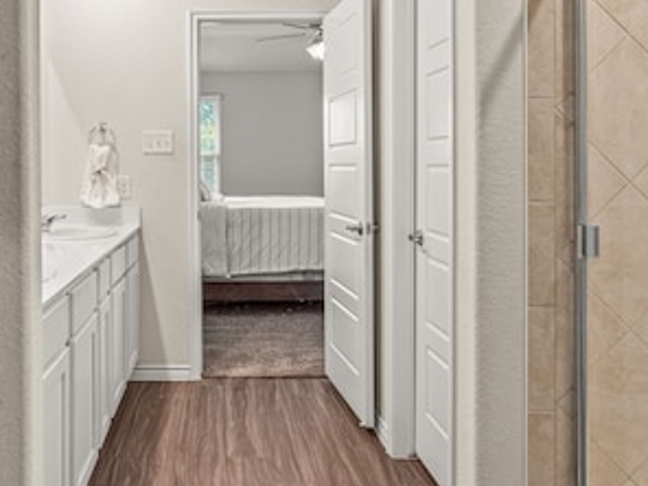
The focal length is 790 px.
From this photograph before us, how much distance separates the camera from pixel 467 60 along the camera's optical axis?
7.51ft

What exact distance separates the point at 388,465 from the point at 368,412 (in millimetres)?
386

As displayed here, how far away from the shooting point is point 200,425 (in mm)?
3612

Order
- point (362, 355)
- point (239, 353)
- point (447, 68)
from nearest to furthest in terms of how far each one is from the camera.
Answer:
1. point (447, 68)
2. point (362, 355)
3. point (239, 353)

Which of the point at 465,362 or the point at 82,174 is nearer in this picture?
the point at 465,362

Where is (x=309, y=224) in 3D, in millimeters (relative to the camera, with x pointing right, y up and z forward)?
(-126, 155, 6306)

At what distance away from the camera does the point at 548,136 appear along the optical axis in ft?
7.30

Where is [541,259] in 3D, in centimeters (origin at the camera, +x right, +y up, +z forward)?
(58, -4, 227)

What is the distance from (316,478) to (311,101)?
689 cm

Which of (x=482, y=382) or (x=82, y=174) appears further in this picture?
(x=82, y=174)

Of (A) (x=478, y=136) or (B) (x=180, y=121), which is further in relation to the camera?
(B) (x=180, y=121)

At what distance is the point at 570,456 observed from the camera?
2.32 metres

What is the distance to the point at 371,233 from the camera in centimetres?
351

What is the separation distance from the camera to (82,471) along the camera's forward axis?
267 cm

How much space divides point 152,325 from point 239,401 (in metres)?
0.69

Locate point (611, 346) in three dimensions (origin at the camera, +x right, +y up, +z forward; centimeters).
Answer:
(73, -26, 220)

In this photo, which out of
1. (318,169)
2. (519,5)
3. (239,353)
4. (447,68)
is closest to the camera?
(519,5)

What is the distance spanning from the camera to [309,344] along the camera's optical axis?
5065 mm

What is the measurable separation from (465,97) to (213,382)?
2499mm

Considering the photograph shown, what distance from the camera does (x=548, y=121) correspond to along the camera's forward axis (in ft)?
7.30

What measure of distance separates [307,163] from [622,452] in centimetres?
755

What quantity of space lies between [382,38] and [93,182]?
1.70 m

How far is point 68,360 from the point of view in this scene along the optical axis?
93.9 inches
